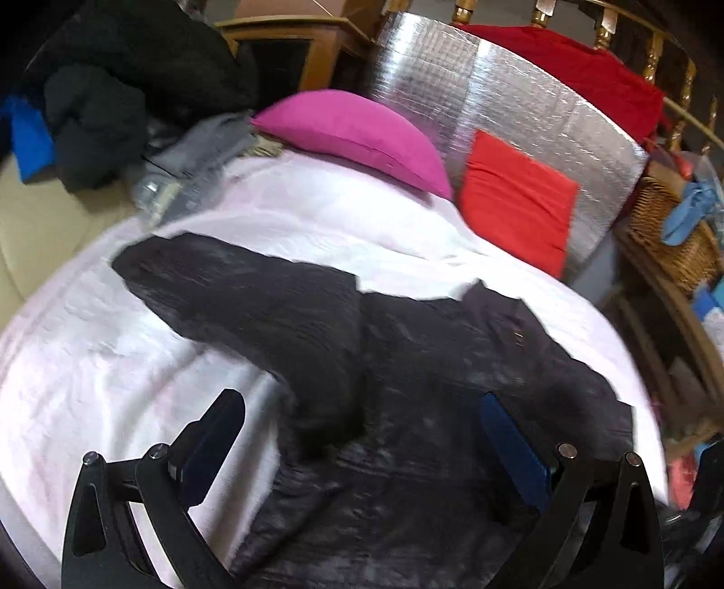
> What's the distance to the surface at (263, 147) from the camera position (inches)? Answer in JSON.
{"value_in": 17.8}
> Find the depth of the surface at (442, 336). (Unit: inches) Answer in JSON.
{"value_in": 12.2}
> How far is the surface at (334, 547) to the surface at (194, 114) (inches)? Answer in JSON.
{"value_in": 24.8}
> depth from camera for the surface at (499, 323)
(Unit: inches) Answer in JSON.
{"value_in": 13.8}
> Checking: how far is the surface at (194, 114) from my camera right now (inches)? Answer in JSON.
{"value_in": 13.6}
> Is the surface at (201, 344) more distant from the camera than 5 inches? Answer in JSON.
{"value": true}
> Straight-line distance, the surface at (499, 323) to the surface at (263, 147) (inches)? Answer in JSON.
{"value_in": 20.5}
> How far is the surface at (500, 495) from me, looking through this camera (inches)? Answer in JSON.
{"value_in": 7.3}
